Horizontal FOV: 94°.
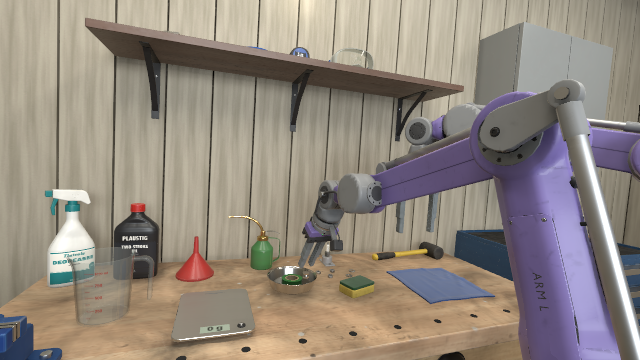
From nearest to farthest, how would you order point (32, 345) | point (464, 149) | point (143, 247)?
point (464, 149)
point (32, 345)
point (143, 247)

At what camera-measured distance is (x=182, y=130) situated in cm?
105.3

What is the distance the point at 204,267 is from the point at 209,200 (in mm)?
255

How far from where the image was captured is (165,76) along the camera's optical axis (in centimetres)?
102.4

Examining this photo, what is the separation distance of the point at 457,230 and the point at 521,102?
1.322 metres

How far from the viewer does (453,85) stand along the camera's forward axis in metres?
1.125

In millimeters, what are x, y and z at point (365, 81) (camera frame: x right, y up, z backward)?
(165, 356, -1086)

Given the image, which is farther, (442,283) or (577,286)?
(442,283)

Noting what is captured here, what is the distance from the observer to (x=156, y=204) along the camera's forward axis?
1.044 m

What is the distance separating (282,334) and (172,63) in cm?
91.1

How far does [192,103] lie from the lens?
1057 mm

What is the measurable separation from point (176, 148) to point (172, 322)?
1.938 feet

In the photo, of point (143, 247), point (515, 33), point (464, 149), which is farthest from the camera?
point (515, 33)

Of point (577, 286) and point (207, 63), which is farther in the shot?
point (207, 63)

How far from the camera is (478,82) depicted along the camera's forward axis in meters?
1.447

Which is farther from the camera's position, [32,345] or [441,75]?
[441,75]

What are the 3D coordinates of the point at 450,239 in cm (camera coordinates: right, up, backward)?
(64.7, -29.5, -148.7)

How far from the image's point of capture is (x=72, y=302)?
0.752m

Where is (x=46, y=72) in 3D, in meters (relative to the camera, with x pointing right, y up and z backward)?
(-0.835, 0.328, -0.917)

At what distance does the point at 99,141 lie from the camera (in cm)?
97.5

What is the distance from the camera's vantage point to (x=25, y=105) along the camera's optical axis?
2.974ft

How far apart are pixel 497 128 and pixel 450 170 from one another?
14.2 centimetres

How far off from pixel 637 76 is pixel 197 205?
265.9 centimetres
